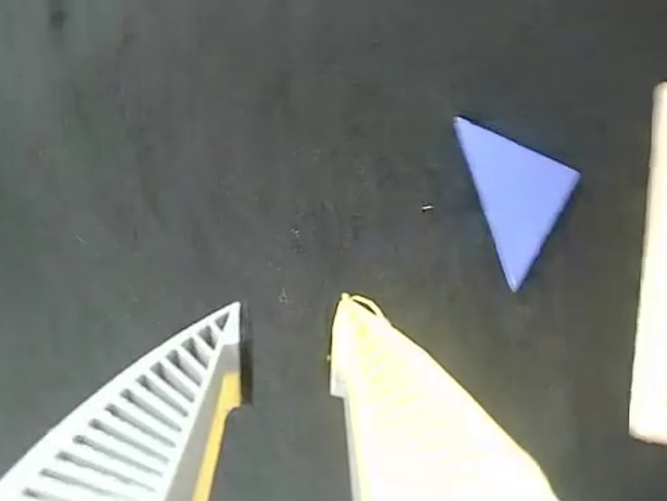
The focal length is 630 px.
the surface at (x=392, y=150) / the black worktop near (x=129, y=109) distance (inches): 4.4
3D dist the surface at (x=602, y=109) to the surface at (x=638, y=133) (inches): 0.6
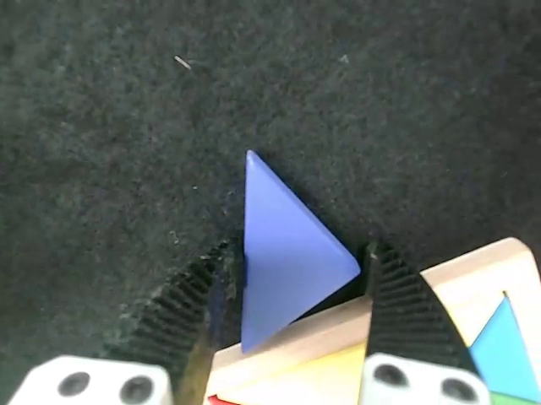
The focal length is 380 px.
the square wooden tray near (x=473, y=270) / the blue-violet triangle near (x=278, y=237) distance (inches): 2.4
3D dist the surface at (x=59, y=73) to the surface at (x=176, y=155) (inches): 1.5
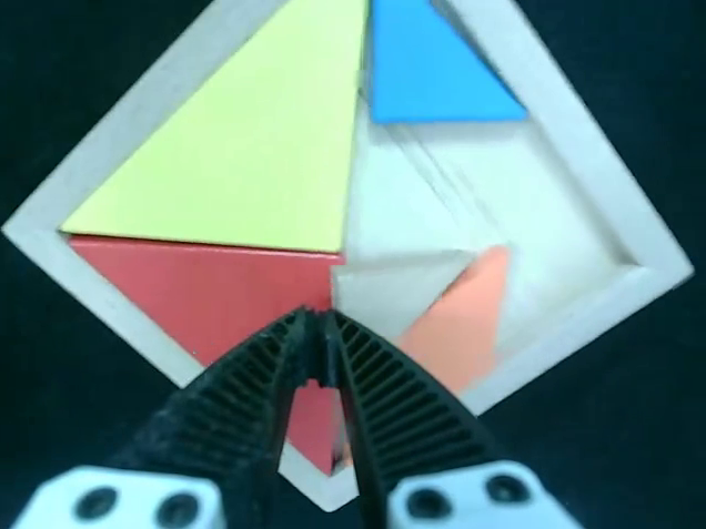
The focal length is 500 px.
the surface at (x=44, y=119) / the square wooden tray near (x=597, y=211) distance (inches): 5.5
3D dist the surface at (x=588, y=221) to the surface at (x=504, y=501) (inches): 3.2
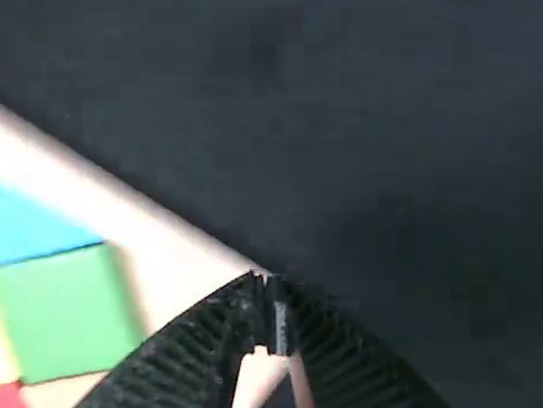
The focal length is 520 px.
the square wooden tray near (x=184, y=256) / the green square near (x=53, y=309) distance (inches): 1.5
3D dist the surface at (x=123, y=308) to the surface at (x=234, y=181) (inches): 1.9
